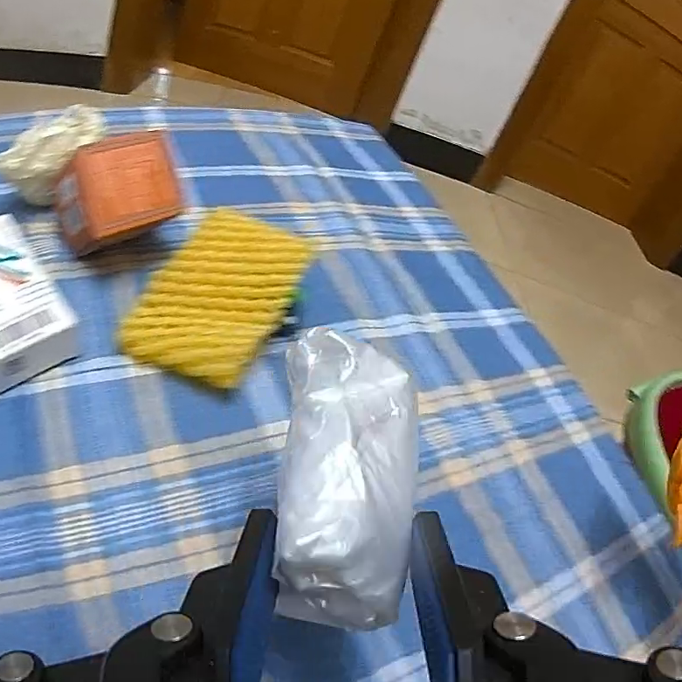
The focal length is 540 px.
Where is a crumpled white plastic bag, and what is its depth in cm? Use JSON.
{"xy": [349, 475], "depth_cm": 11.6}
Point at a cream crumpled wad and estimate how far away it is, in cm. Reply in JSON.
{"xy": [44, 152], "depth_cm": 22.4}
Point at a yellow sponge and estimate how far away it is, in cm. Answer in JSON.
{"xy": [218, 296], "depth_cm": 22.1}
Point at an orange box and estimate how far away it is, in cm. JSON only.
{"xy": [118, 191], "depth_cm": 21.0}
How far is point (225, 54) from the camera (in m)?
1.710
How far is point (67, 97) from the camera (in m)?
1.402
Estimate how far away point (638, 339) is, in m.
1.539
